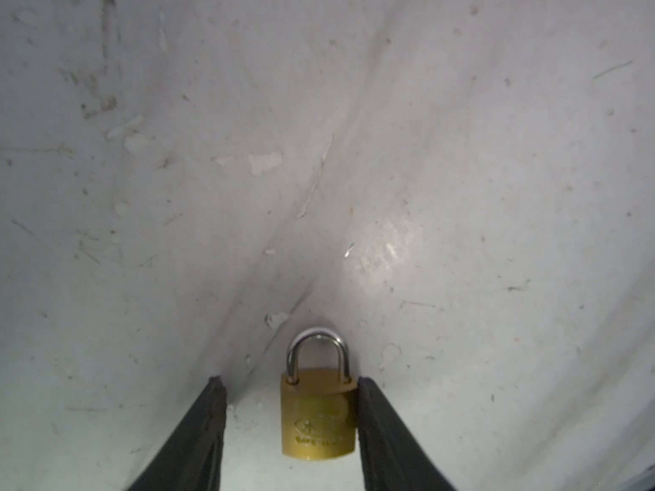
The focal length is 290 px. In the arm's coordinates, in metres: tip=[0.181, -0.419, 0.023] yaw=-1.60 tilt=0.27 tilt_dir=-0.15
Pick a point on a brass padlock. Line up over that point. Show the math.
Brass padlock: at (319, 391)
Where the gripper would land: (291, 398)
Offset right in the image: about 0.009 m
Offset up in the image: about 0.006 m
Image right, in the arm's axes = (cos(yaw), sin(yaw)) = (cos(-1.60), sin(-1.60)) = (-0.029, -1.000)
Image up, in the arm's axes = (-sin(yaw), cos(yaw)) = (1.000, -0.029)
Move = offset right * image right + offset up * image up = 0.009 * (-0.029, -1.000) + 0.006 * (1.000, -0.029) = (0.006, -0.009) m
New position = tip + move = (0.181, -0.419) + (0.006, -0.009) = (0.187, -0.428) m
Distance to move = sqrt(0.006^2 + (-0.009)^2) = 0.011 m
Already lined up (within 0.02 m)? 0.011 < 0.02, so yes
